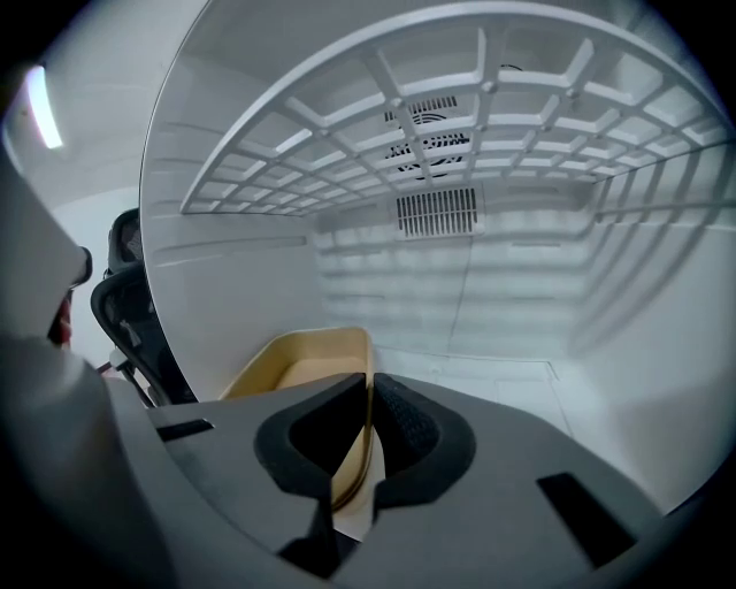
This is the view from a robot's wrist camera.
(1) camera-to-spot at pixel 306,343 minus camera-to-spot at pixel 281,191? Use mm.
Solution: The spot at pixel 306,343 sits 56 mm further back.
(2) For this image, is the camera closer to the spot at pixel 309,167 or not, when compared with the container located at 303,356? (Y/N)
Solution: Y
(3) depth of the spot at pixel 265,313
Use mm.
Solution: I'd estimate 191 mm.
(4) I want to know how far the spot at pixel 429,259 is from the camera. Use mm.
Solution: Looks like 199 mm.
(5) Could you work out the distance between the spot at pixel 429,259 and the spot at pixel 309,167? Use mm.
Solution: approx 156 mm
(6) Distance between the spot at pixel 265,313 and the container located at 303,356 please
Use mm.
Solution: Roughly 69 mm.
